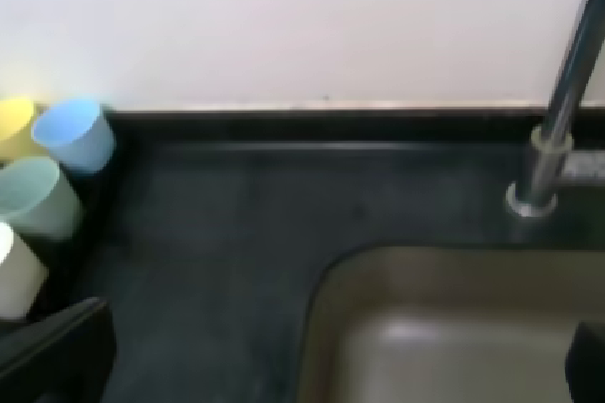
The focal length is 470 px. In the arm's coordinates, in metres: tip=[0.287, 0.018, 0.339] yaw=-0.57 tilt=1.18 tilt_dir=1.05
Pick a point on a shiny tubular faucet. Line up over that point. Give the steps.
Shiny tubular faucet: pixel (584, 53)
Going straight down, the gripper lands: below the picture
Gap right in the picture ≈ 0.157 m
Gap up in the picture ≈ 0.253 m
Picture right, in the arm's axes = (cos(yaw), sin(yaw)) = (cos(-0.57), sin(-0.57)) = (0.842, -0.540)
Picture up, in the arm's axes = (-sin(yaw), cos(yaw)) = (0.540, 0.842)
Move = gap right × picture right + gap up × picture up = 0.157 × (0.842, -0.540) + 0.253 × (0.540, 0.842) = (0.269, 0.128) m
Goal = tip + move = (0.287, 0.018) + (0.269, 0.128) = (0.556, 0.146) m
Distance to move = √(0.269² + 0.128²) = 0.298 m
Lined up before moving (within 0.02 m)? 0.298 ≥ 0.02, so no
